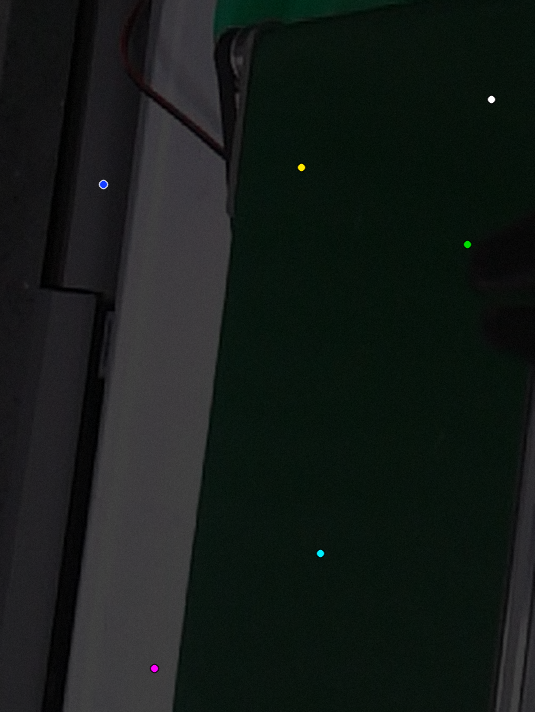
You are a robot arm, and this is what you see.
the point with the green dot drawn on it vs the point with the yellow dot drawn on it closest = point with the green dot drawn on it
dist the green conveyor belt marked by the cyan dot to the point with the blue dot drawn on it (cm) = 28.2
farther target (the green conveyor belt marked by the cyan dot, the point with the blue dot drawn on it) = point with the blue dot drawn on it
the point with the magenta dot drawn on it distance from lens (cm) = 53.7
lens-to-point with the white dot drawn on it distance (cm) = 32.0
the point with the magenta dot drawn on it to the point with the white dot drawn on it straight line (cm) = 34.5
